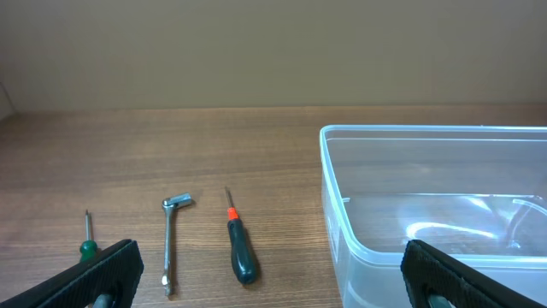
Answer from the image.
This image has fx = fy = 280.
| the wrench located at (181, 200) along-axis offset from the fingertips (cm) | 21.9 |
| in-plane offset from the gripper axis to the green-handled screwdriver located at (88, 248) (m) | left by 0.192; down by 0.139 |
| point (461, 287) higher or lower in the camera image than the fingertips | lower |
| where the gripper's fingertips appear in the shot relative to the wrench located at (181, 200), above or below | below |
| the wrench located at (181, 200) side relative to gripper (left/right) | left |
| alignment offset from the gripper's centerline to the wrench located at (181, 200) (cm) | left by 11.7; down by 13.4 |
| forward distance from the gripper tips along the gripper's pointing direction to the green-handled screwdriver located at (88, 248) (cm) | 14.1 |
